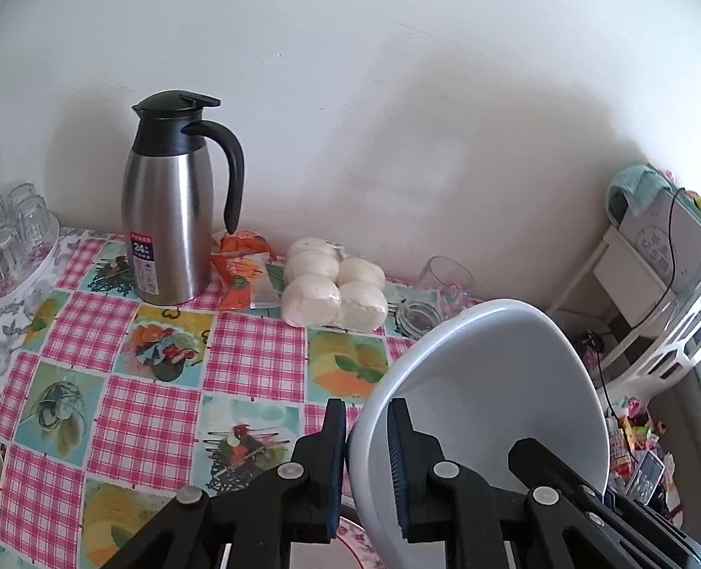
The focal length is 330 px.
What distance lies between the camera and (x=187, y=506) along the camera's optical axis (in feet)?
0.184

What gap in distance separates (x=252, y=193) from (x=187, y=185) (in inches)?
6.86

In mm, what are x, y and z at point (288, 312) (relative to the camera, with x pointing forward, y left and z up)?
(422, 81, -35)

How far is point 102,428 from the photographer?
0.849 ft

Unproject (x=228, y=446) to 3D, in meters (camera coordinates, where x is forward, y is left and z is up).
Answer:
(0.300, 0.132, -0.167)

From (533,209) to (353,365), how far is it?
44.9 cm

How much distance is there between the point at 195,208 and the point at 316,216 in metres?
0.226

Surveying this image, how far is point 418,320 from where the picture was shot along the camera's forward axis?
0.504 m

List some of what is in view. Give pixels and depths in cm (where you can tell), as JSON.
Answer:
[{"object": "large white bowl", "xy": [498, 384], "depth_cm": 13.3}, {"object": "orange packet", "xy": [241, 273], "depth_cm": 43.3}, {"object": "steel thermos jug", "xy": [171, 224], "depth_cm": 34.3}, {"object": "tray", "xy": [27, 277]}]

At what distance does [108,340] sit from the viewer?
13.17 inches

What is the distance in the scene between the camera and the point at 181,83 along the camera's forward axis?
14.37 inches

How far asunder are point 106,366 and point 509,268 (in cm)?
73.1

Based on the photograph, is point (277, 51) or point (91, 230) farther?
point (91, 230)

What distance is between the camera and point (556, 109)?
1.371ft

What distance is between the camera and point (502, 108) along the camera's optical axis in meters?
0.426

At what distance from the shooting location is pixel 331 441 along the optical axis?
85mm

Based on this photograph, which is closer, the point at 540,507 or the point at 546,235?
the point at 540,507

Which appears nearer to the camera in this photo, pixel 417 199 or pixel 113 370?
pixel 113 370
